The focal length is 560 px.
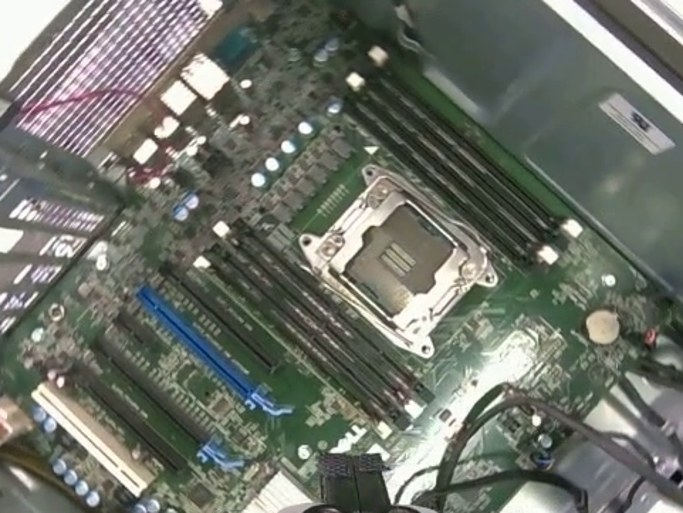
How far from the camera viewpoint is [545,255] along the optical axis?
314 mm

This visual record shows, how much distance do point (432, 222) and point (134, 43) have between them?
182 mm

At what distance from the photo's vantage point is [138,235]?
33.3 cm

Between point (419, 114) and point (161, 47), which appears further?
point (419, 114)

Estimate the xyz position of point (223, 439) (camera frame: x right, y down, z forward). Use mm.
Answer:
(-70, 109, 327)

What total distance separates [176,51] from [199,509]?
261 millimetres

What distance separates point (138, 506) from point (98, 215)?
17.1 centimetres

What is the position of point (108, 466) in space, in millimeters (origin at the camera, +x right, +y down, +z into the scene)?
(-133, 120, 312)

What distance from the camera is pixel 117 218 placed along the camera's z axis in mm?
335

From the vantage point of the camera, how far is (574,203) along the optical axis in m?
0.327

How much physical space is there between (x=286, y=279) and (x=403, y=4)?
0.531 ft

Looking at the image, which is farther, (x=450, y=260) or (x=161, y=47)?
(x=450, y=260)

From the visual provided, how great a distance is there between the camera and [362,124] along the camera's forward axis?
33.5 centimetres

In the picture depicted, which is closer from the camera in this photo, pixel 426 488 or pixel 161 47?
pixel 161 47

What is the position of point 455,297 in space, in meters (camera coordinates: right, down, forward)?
(0.066, 0.024, 0.326)

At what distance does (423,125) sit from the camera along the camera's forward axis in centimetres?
33.2

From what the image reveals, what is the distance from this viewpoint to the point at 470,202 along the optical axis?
33.2 cm

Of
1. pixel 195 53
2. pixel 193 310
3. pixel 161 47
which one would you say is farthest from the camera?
pixel 193 310

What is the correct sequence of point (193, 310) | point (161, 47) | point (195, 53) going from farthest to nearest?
point (193, 310) → point (195, 53) → point (161, 47)

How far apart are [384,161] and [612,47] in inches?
6.35

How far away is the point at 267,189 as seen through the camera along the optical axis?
1.093 feet

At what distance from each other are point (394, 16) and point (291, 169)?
10.2 centimetres

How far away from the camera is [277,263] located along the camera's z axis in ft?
1.079
